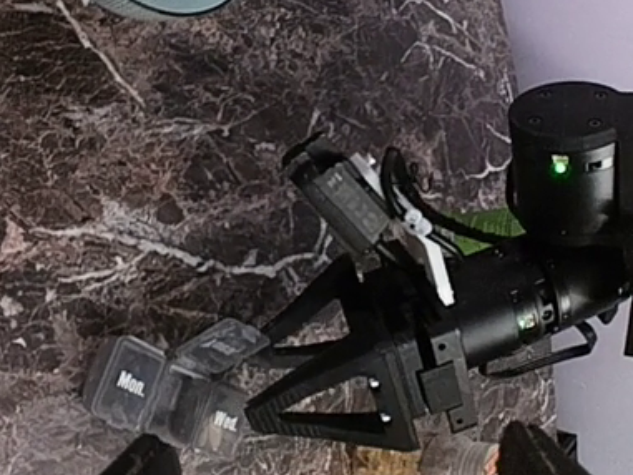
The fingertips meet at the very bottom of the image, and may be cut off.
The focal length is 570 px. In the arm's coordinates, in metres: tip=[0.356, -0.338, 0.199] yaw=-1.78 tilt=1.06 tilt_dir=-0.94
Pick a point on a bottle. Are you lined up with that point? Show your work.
Bottle: at (454, 467)
Going straight down, the gripper lands at: (11, 368)
Gap right in the picture: about 0.234 m
Gap up in the picture: about -0.069 m
Picture right, in the arm's axes = (cos(yaw), sin(yaw)) = (cos(-1.78), sin(-1.78)) = (-0.208, -0.978)
Picture up, in the arm's axes = (-sin(yaw), cos(yaw)) = (0.978, -0.208)
Move = gap right * picture right + gap up * picture up = 0.234 * (-0.208, -0.978) + (-0.069) * (0.978, -0.208) = (-0.116, -0.214) m
Goal = tip + move = (0.356, -0.338) + (-0.116, -0.214) = (0.240, -0.552) m
Length of the move = sqrt((-0.116)^2 + (-0.214)^2) = 0.243 m
Lined up (within 0.02 m)? 0.243 >= 0.02, so no
